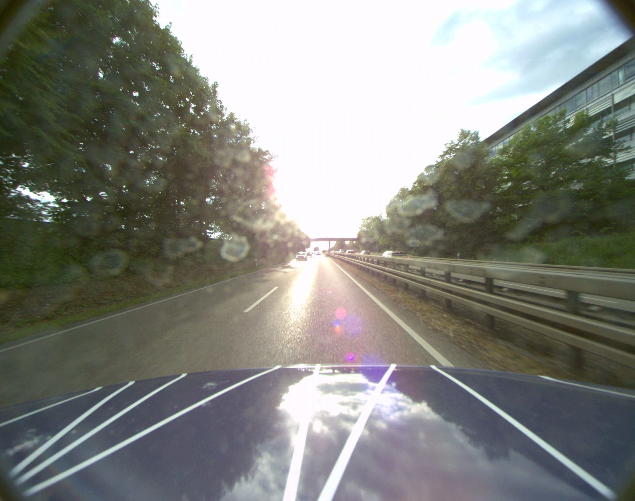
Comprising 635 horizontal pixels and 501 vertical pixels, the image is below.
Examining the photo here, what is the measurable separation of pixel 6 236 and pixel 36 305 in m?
2.68

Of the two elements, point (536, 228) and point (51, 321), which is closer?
point (51, 321)

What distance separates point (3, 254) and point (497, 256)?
31.6 m

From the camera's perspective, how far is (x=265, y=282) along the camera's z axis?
12.5 metres

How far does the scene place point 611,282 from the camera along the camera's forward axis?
11.4 meters

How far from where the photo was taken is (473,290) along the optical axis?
8.86m

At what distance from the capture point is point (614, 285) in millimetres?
11056

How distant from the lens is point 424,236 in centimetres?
3541

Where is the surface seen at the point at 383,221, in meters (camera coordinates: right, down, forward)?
(14.28, -6.91, 49.18)

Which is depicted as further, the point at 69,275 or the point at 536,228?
the point at 536,228

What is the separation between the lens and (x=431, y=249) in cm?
3443

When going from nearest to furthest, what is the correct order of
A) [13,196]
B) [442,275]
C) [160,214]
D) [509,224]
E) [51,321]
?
[442,275] → [51,321] → [13,196] → [160,214] → [509,224]

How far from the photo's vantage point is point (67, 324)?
6201mm

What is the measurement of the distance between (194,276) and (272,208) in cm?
1485

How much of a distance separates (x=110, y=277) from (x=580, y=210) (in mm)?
37260

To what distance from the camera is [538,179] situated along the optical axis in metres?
21.1

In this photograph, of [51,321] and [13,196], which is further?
[13,196]

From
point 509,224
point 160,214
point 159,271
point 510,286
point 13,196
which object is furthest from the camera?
point 509,224

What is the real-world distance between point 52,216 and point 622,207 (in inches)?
1524

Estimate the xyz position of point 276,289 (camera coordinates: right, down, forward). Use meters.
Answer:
(-1.88, 1.64, 9.95)

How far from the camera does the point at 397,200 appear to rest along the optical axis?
129 feet

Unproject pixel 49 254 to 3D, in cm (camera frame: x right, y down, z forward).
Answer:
(-1076, 4, 891)

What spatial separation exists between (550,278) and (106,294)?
22380 mm
